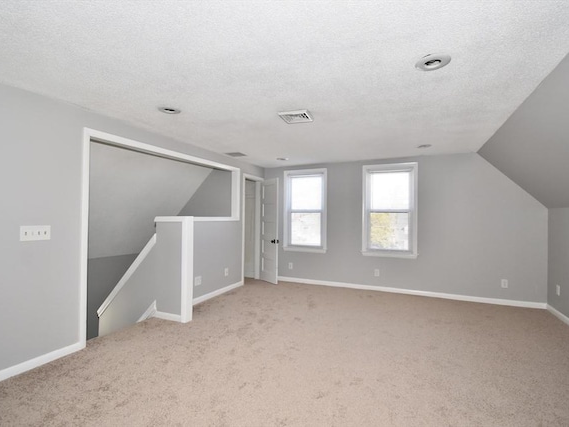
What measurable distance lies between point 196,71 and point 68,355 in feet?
9.21

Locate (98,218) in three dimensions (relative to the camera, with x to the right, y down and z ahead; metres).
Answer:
(-2.92, 0.08, 4.65)

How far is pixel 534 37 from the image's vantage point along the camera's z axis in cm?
170

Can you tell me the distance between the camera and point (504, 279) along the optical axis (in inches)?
179

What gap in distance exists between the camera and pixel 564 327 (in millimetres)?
3609

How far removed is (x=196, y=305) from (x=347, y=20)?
3986 millimetres

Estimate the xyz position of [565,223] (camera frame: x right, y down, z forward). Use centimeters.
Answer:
(360, 13, 382)

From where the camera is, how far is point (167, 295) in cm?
376

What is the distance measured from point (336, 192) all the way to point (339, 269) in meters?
1.46

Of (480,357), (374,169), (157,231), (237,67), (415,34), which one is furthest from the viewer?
(374,169)

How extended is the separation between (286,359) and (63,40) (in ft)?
9.64

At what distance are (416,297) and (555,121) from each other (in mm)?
3189

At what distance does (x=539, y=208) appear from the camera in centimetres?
438

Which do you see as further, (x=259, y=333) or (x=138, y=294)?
(x=138, y=294)

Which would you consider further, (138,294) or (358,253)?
(358,253)

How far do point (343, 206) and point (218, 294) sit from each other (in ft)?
8.99

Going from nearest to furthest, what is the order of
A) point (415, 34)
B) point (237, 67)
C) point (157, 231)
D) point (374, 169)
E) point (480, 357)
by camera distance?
point (415, 34), point (237, 67), point (480, 357), point (157, 231), point (374, 169)

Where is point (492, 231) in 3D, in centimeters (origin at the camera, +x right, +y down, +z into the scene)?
(320, 28, 459)

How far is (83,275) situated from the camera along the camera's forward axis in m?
2.93

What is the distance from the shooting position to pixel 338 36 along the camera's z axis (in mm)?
1719

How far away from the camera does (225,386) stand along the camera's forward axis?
7.60ft

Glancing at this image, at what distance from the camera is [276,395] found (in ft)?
7.28

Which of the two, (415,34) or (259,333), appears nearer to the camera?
(415,34)
